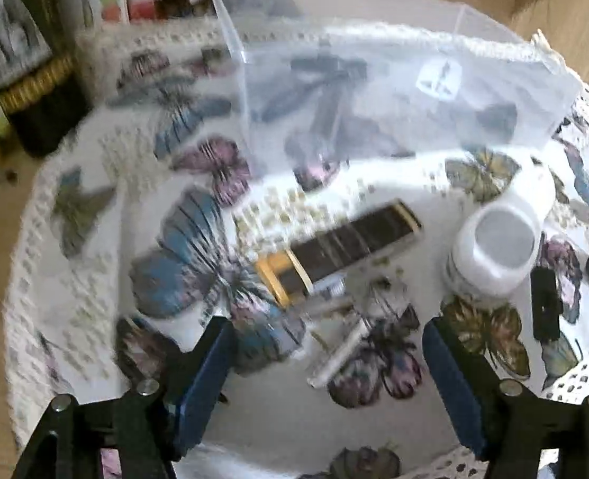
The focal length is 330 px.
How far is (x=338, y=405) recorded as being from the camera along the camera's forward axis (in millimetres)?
108

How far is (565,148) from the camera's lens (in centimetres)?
22.0

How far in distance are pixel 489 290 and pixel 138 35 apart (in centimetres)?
30.0

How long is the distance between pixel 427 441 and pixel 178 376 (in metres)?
0.091

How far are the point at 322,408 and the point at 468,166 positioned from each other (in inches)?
6.70

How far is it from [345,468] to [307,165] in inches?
5.68

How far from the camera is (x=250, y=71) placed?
4.54 inches

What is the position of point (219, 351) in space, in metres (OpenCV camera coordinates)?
(-0.025, 0.036, 0.098)

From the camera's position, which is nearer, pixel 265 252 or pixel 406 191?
pixel 265 252

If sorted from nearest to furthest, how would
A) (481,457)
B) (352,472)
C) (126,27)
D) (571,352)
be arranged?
(481,457), (352,472), (571,352), (126,27)

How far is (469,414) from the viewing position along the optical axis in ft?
0.216

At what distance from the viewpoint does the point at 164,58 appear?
227 mm

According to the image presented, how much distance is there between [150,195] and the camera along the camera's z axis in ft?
0.519

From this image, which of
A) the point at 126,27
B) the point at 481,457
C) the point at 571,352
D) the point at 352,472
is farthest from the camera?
the point at 126,27

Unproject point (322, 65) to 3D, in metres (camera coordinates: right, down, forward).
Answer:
(0.010, -0.072, 0.121)

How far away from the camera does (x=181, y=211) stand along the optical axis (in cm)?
15.2

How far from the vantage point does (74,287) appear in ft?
0.402

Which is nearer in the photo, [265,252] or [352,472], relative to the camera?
[352,472]

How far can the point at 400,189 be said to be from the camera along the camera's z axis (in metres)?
0.170

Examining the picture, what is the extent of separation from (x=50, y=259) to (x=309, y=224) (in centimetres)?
13.5

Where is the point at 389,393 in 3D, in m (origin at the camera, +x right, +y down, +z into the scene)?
(0.035, 0.059, 0.110)

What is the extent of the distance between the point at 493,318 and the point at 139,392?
0.145 m

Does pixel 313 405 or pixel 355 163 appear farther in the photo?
pixel 355 163
